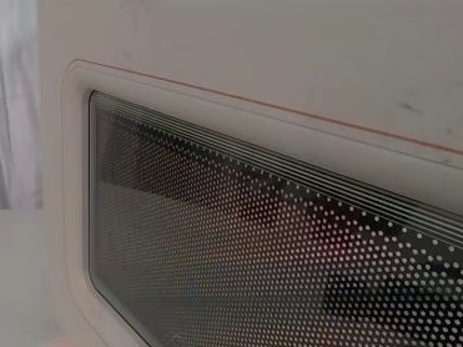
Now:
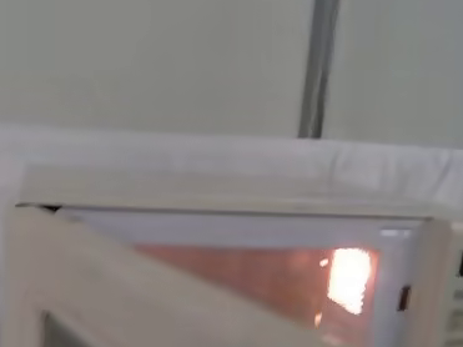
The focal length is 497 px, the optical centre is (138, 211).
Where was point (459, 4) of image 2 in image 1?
out of view
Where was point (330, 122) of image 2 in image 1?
out of view
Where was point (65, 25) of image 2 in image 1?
out of view
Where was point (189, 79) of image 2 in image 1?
out of view
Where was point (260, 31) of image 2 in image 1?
out of view
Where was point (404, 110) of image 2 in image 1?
out of view
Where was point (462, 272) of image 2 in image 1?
out of view
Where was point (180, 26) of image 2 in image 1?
out of view
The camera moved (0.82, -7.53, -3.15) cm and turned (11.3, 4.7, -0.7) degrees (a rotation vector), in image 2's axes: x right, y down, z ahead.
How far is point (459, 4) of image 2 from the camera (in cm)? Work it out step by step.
Same point in image 1: out of view, so can't triangulate
Depth ≈ 91.6 cm
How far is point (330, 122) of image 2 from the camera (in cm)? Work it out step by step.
Same point in image 1: out of view, so can't triangulate
Depth ≈ 96.3 cm
